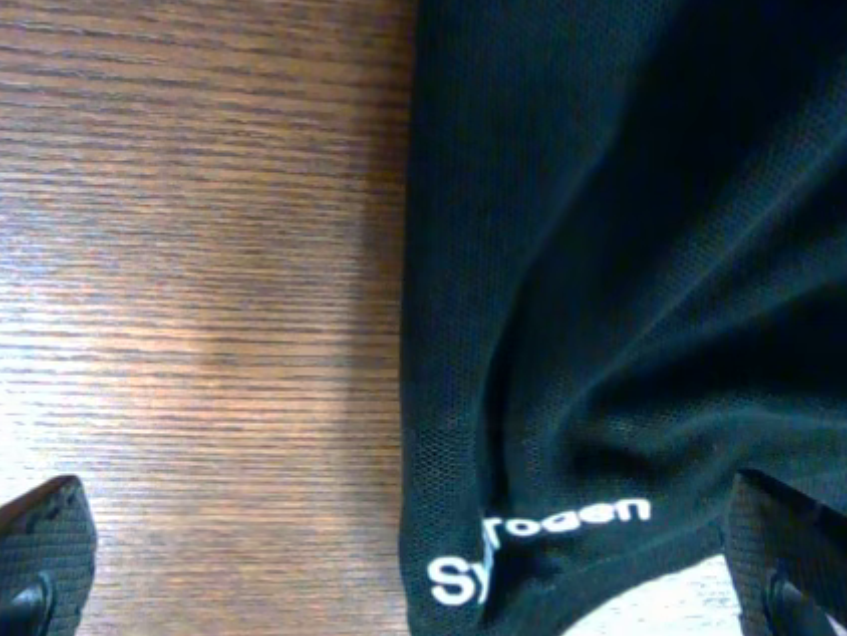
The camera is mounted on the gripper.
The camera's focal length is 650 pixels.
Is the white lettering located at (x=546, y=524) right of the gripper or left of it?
right

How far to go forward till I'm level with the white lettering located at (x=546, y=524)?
18 mm

